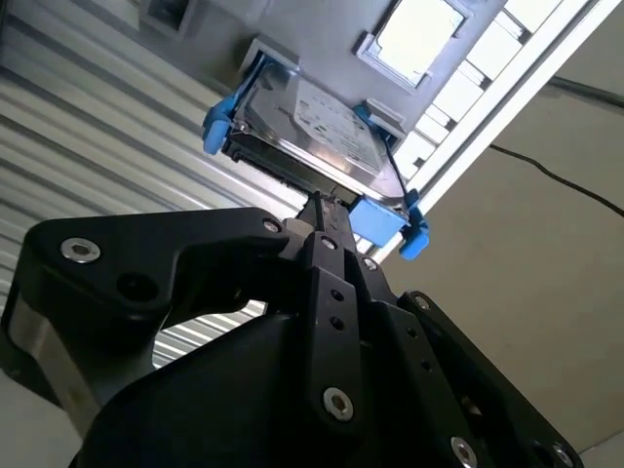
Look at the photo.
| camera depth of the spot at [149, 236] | 8cm |
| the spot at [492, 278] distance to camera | 161cm |
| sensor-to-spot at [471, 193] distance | 136cm |
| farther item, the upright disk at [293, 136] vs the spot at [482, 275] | The spot at [482, 275] |
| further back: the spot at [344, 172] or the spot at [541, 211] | The spot at [541, 211] |
